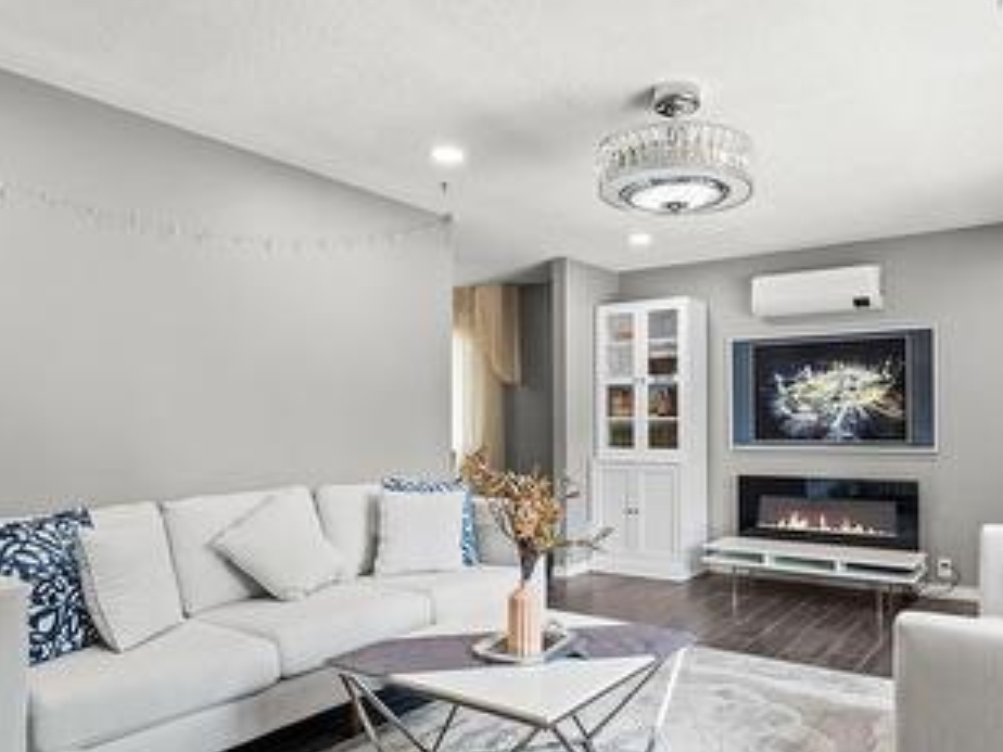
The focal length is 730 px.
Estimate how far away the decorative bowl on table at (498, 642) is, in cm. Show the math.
Opposite edges: (472, 655), (574, 638)
Actual span ≈ 31.9 cm
Span in pixels = sqrt((574 - 472)^2 + (655 - 638)^2) = 103 px
Depth = focal length * actual span / span in pixels = 730 * 31.9 / 103 = 226.1 cm
